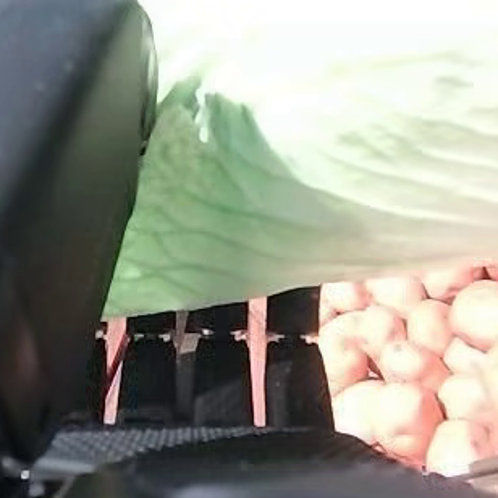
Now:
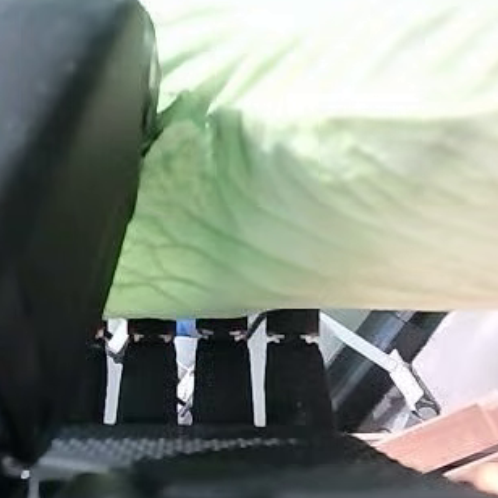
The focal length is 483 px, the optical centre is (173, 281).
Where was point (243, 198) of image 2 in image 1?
moved
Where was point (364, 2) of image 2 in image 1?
out of view
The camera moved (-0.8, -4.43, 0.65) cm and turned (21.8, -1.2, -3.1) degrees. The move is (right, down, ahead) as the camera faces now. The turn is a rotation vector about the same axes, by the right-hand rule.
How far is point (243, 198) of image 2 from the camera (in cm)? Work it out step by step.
In image 1: it moved, so can't triangulate
Estimated depth ≈ 9.7 cm
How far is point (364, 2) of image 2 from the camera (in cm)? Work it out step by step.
In image 1: out of view, so can't triangulate
Estimated depth ≈ 9.4 cm
